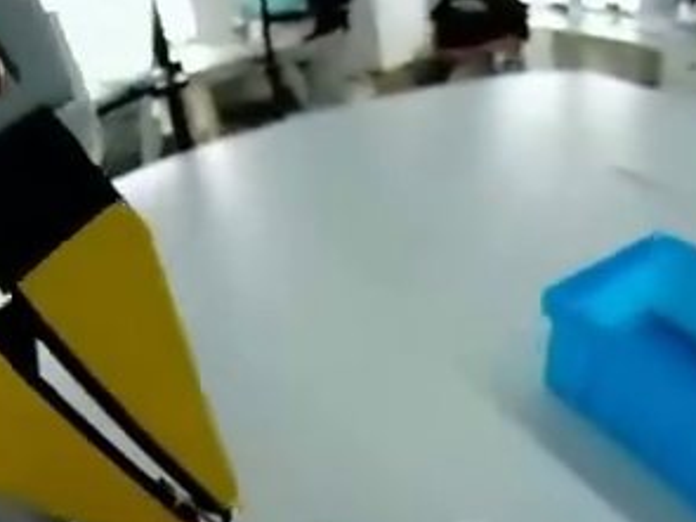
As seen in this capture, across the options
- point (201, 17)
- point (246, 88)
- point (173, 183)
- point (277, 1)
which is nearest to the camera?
point (173, 183)

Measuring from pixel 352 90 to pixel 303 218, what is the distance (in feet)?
7.183

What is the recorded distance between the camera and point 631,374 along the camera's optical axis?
6.95 inches

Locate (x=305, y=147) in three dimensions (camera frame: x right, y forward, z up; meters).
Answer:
(-0.053, 0.621, 0.144)

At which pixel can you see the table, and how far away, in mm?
(494, 220), 401 mm

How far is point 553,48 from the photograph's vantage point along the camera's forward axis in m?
2.647

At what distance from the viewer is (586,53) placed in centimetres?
260.8

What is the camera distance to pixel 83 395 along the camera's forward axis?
0.273 meters

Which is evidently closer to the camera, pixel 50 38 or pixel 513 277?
pixel 50 38

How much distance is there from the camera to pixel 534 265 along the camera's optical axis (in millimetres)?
338

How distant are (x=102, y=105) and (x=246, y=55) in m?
1.443

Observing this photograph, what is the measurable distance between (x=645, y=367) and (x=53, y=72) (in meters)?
0.207

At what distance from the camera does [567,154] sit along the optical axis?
0.533 m

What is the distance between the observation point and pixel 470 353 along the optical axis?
266mm

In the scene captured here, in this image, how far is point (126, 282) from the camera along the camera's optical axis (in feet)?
0.215

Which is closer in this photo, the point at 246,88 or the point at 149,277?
the point at 149,277

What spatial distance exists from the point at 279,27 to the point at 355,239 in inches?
78.67

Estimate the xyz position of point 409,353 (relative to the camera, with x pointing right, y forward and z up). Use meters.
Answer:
(0.034, 0.272, -0.051)
